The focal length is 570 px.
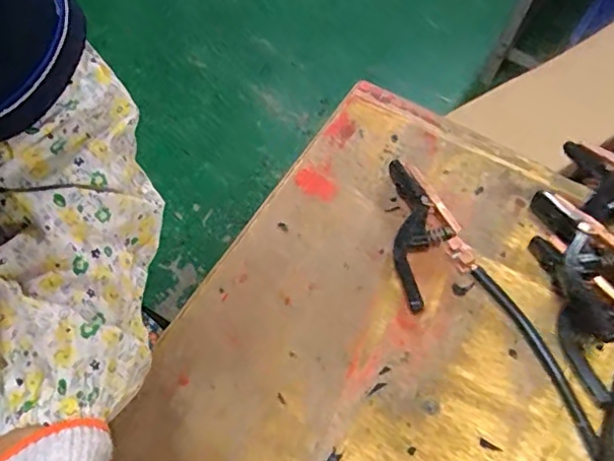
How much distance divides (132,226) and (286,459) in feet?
0.551

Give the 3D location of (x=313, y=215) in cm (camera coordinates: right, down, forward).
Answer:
(0.4, -1.1, 43.6)

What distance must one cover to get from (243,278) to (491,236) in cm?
19.4

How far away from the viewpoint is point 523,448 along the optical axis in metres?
0.364

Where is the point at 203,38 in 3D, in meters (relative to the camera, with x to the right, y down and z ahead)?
(-0.295, -0.547, 1.609)

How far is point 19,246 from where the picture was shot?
11.07 inches

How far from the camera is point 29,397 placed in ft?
0.833

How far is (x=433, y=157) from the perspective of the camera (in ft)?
1.568

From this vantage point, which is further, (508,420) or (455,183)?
(455,183)

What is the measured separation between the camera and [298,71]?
1.553 metres

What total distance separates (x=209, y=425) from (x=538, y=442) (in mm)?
205

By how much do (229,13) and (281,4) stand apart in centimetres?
15.7

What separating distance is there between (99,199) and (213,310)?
12.1 cm

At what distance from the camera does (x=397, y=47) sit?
1.610 meters

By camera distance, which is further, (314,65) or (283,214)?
(314,65)

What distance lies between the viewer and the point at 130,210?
32.1cm

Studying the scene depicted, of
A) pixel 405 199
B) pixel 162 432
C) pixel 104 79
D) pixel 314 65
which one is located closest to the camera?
pixel 104 79

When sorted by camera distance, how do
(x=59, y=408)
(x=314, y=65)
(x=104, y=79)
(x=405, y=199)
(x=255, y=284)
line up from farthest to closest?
(x=314, y=65) > (x=405, y=199) > (x=255, y=284) > (x=104, y=79) > (x=59, y=408)

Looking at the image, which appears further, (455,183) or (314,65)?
(314,65)

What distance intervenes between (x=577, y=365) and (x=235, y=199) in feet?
3.388

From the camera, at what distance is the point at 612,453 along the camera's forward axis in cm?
36.6

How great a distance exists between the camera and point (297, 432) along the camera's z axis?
35.5 cm

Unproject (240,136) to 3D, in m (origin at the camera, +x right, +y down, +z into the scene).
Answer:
(-0.173, -0.242, 1.462)
